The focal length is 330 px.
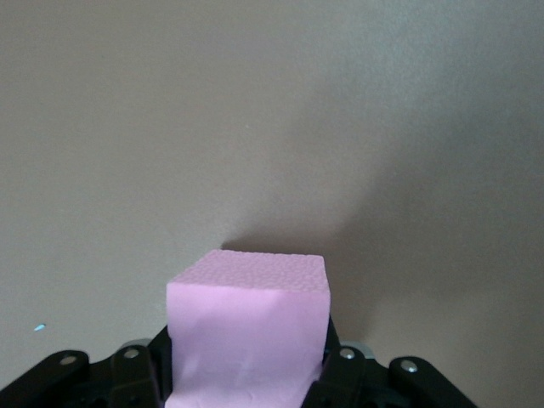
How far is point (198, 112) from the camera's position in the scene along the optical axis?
186 mm

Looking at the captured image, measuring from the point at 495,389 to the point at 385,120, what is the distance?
0.148 m

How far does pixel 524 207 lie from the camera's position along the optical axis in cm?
16.1

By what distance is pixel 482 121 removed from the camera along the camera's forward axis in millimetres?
162

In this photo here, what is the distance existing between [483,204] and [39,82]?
26.4 centimetres

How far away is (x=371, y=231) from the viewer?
0.567ft

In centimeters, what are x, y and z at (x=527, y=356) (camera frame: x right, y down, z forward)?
(12.6, 7.4, 16.3)

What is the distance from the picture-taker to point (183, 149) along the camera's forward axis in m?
0.188

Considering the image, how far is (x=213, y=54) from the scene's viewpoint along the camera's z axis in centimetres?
18.3

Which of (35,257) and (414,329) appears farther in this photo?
(35,257)

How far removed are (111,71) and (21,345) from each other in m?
0.183

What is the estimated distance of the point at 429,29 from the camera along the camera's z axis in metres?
0.165

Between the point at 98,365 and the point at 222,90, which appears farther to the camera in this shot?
the point at 222,90

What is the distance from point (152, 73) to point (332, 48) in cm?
10.3

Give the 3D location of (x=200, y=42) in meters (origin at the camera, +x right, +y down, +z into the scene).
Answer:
(-0.042, -0.093, 0.184)

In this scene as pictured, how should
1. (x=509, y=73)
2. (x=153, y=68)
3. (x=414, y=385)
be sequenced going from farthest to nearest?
(x=153, y=68)
(x=509, y=73)
(x=414, y=385)

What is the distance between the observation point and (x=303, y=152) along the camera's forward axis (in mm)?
177
